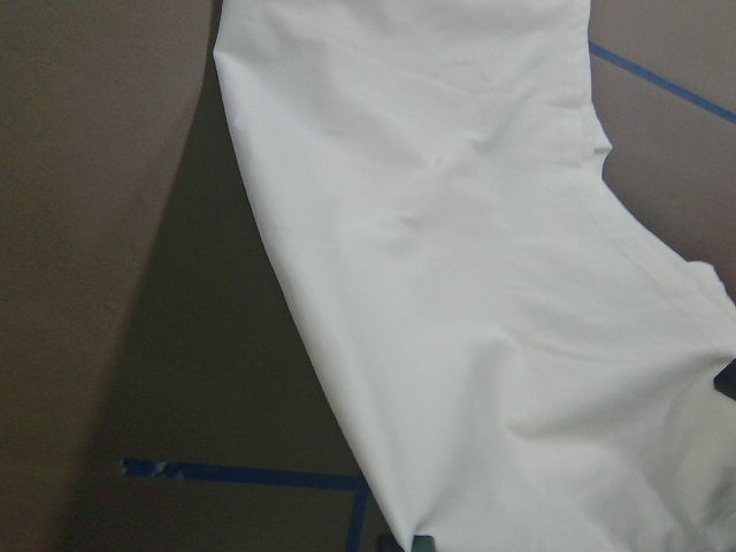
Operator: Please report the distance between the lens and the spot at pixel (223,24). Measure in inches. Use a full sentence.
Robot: The range from the camera to the spot at pixel (223,24) is 14 in.
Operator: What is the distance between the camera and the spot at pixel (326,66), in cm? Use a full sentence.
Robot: The estimated depth of the spot at pixel (326,66) from the camera is 36 cm.
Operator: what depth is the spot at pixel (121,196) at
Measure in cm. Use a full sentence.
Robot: The distance from the camera to the spot at pixel (121,196) is 32 cm.
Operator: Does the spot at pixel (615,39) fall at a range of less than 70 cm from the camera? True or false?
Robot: true
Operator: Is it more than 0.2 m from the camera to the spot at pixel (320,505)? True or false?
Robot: true
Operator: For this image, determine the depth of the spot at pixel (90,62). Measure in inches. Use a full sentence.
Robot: The estimated depth of the spot at pixel (90,62) from the camera is 13 in.
